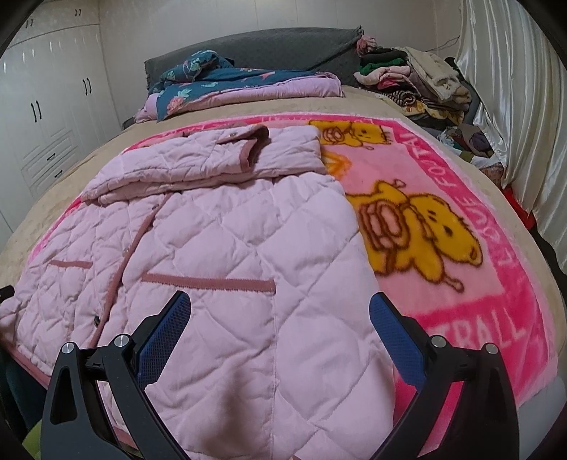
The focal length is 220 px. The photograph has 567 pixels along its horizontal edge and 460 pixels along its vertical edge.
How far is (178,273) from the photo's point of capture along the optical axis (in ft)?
0.662

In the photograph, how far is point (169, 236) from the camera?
9.68 inches

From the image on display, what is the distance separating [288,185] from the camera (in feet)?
0.994

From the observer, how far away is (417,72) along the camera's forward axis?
1083mm

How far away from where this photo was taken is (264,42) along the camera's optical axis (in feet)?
4.858

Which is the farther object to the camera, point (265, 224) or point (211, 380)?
point (265, 224)

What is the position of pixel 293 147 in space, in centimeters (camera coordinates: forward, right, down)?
(36.4, 1.7, -14.2)

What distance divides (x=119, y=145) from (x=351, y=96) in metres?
1.413

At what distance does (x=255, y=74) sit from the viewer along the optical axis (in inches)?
48.70

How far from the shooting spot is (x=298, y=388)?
0.411 feet

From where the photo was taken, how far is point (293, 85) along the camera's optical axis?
112.2cm

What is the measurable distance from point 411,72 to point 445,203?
5.103ft

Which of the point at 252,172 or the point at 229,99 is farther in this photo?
the point at 229,99

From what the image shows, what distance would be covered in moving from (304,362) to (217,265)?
12.2 centimetres

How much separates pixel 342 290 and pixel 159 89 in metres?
1.976

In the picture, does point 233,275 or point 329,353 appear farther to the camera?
point 233,275

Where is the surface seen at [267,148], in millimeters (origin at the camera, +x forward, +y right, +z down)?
(366, -27, -142)
